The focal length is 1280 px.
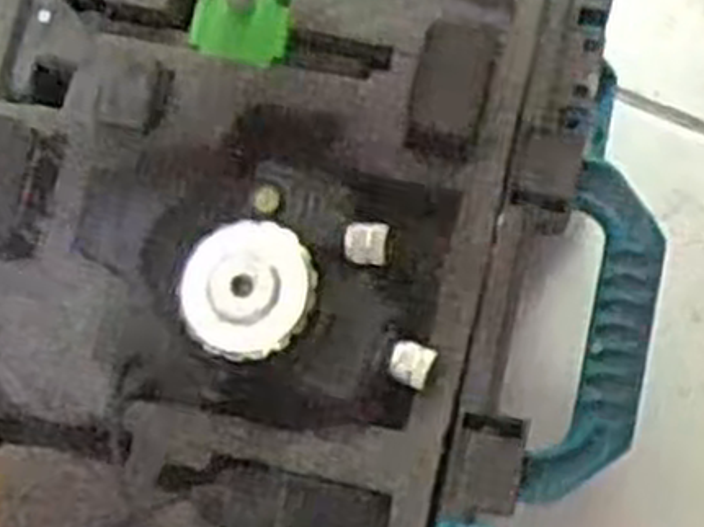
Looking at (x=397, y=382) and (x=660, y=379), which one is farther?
(x=660, y=379)

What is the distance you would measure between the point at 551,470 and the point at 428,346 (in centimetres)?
6.5

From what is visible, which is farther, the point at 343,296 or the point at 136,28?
the point at 136,28

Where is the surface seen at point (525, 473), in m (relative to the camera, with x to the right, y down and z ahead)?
(0.064, 0.078, 0.477)

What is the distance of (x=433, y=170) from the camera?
50.4 cm

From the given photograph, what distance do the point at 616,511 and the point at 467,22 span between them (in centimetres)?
21.5

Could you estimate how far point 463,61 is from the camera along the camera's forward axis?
20.19 inches

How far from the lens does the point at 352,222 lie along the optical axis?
49.1 centimetres

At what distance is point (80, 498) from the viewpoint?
494 mm

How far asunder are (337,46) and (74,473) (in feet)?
0.651

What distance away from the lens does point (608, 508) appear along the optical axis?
54.1 centimetres

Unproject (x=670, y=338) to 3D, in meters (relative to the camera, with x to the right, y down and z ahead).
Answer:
(0.140, 0.033, 0.560)

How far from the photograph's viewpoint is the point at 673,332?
0.560 metres

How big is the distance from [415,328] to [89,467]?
13.4 centimetres

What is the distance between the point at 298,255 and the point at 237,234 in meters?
0.024

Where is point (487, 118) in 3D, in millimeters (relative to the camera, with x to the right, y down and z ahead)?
(54, -58, 506)

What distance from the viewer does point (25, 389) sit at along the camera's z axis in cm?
50.8

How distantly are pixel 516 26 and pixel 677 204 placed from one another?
0.120 metres

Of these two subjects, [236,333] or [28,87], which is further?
[28,87]

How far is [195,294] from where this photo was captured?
0.471 meters

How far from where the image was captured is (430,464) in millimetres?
484
